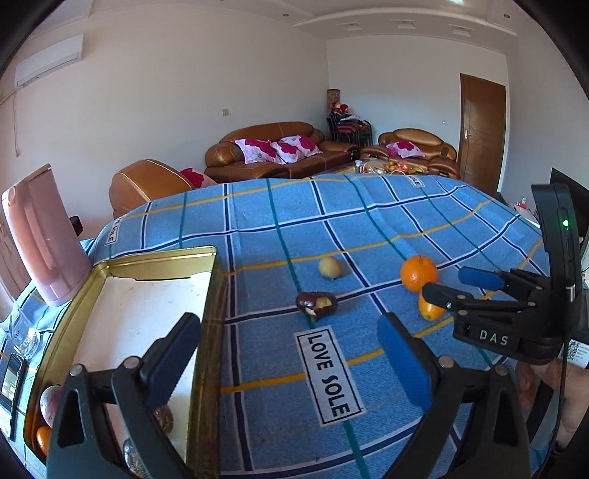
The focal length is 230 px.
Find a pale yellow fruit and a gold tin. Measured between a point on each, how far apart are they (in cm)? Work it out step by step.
Pale yellow fruit: at (330, 268), depth ≈ 26.2 cm
Gold tin: at (175, 263), depth ≈ 26.3 cm
Gap in the image plane ≈ 19.5 cm
Depth gap = 26.3 − 26.2 = 0.1 cm
Straight-line distance = √(gap in the image plane² + depth gap²) = √(19.5² + 0.1²) = 19.5 cm
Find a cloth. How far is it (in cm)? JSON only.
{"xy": [271, 230], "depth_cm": 34.9}
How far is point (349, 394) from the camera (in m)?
0.15
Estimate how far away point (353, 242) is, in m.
0.33
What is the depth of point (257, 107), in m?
2.70
